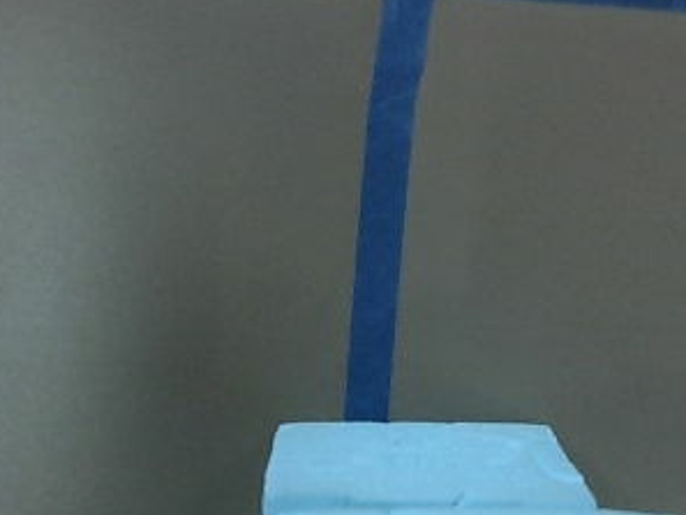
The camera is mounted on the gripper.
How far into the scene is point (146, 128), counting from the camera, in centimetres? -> ~23.7 cm
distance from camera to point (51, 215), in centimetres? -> ~23.9 cm
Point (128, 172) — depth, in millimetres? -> ~238 mm
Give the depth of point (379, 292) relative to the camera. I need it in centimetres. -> ~23.7 cm
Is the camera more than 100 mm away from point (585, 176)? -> yes
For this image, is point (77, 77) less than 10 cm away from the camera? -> no
